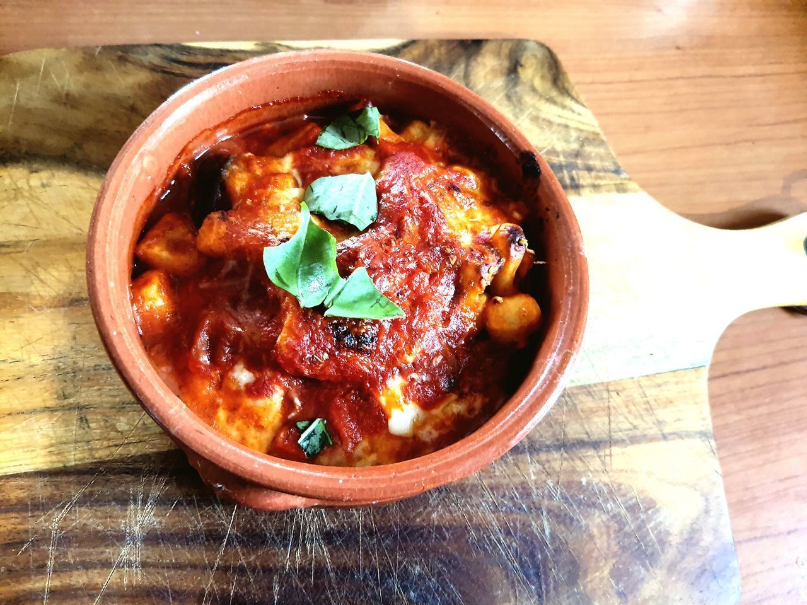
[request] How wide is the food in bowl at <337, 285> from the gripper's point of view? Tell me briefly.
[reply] Close to 12.5 cm.
